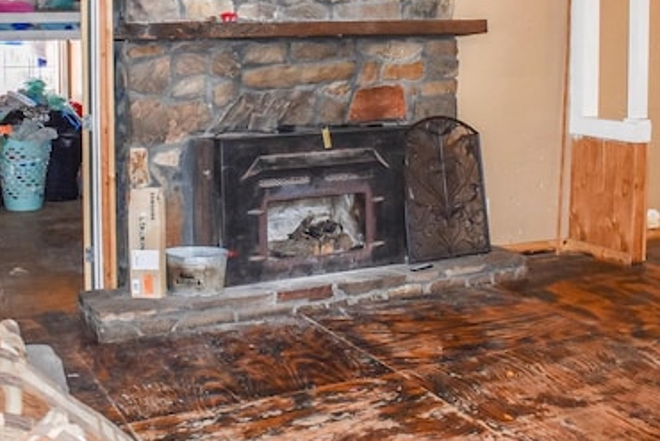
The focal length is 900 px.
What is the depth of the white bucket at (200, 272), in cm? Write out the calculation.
Opposite edges: (166, 269), (226, 269)
True size ~ 30.8 cm
Apparent size = 226 - 166 = 60 px
Depth = focal length * true size / apparent size = 900 * 30.8 / 60 = 462.0 cm
